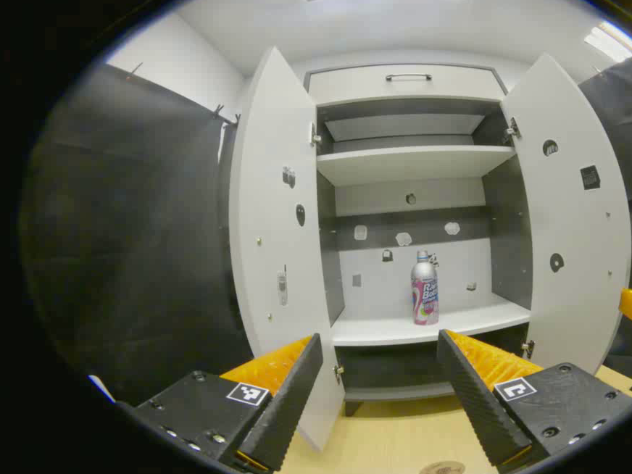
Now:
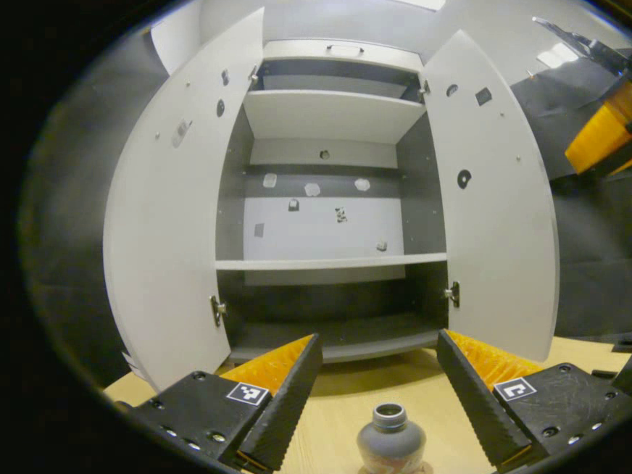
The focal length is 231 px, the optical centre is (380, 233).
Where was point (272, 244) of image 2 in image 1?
[371, 293]
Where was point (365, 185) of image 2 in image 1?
[455, 228]
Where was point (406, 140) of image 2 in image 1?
[494, 176]
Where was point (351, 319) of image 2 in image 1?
hidden
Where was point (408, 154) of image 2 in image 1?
[496, 191]
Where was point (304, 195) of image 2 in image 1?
[396, 245]
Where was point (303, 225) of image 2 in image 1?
[398, 273]
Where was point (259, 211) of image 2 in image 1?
[354, 263]
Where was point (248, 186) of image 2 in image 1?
[340, 240]
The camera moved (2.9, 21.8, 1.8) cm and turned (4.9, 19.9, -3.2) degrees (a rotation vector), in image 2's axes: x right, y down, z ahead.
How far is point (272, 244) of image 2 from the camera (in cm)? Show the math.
Same point in image 1: (371, 293)
Lens distortion: too large to triangulate
Depth by eye ≈ 59.4 cm
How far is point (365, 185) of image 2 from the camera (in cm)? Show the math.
Same point in image 1: (455, 228)
Lens distortion: too large to triangulate
Depth by eye ≈ 70.6 cm
